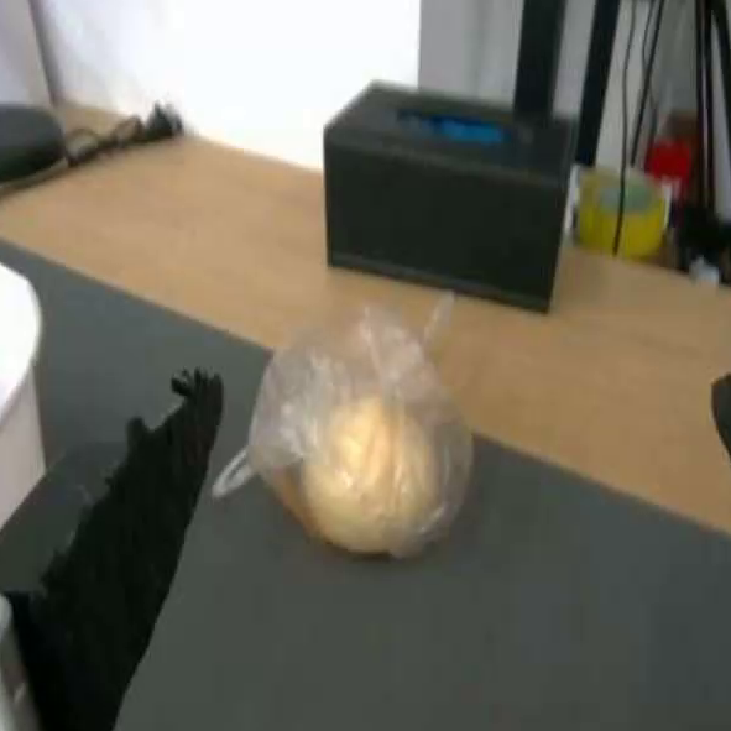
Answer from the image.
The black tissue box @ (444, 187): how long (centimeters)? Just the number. 19.8
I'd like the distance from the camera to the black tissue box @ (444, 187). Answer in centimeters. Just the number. 48.4
